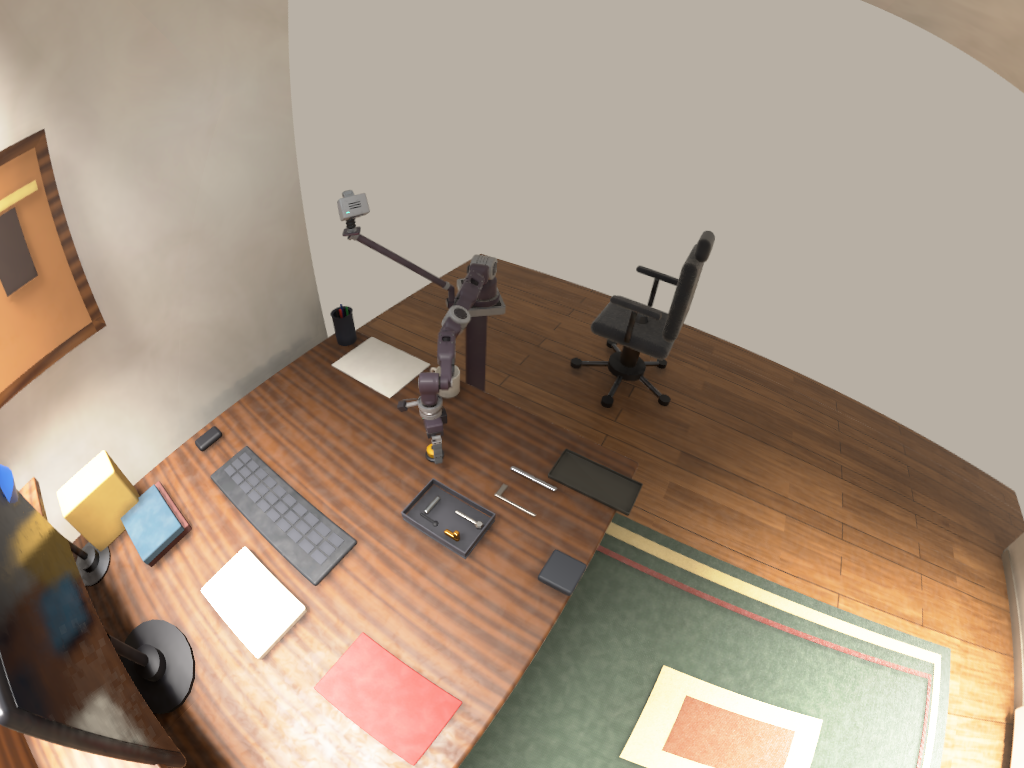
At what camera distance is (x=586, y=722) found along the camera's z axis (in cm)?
125.7

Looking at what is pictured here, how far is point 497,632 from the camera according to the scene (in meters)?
0.921

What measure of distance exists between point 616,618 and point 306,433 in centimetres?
145.9

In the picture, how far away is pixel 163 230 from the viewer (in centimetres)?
102.4

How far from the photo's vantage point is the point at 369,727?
27.47 inches

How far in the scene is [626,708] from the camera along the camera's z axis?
1.297 metres

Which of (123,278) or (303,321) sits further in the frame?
(303,321)

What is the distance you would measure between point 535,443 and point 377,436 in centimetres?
53.1

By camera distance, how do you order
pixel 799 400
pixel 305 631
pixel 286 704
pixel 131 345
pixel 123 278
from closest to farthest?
pixel 286 704 < pixel 305 631 < pixel 123 278 < pixel 131 345 < pixel 799 400

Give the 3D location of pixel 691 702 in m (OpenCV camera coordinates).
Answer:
(0.733, 1.301, 1.283)

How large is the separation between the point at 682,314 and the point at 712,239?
447 mm

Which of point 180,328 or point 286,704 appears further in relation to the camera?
point 180,328

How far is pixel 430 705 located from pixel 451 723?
64 mm

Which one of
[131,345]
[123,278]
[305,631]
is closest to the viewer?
[305,631]

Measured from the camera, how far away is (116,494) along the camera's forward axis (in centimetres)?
88.8

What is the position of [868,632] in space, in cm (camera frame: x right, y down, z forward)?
(187.9, 131.0, 139.6)

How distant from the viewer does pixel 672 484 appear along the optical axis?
7.186 feet

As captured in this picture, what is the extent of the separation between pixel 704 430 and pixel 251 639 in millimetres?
2578

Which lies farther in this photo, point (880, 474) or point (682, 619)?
point (880, 474)

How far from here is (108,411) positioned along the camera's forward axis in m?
1.031

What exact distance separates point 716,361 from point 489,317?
1.839 metres

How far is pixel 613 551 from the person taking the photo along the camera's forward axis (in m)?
1.859

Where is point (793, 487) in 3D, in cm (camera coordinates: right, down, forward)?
(174.2, 64.1, 217.6)
